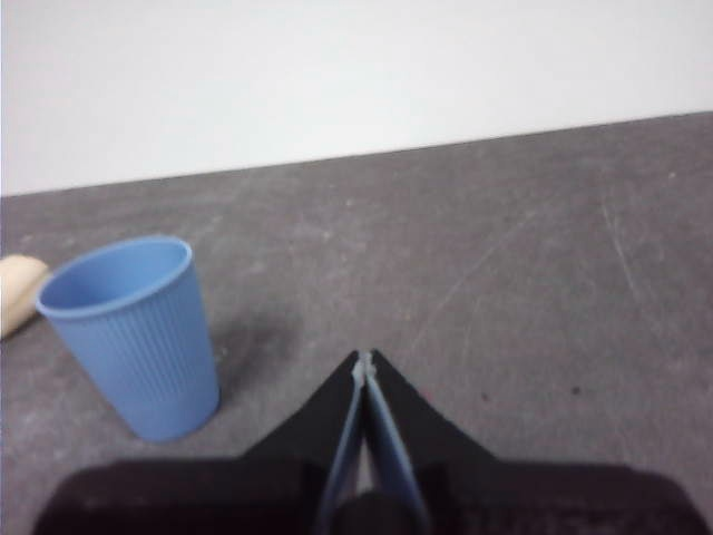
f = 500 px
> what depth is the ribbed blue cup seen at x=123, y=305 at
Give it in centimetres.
Approximately 25.5 cm.
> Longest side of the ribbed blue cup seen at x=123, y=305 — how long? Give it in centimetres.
Maybe 12.2 cm.
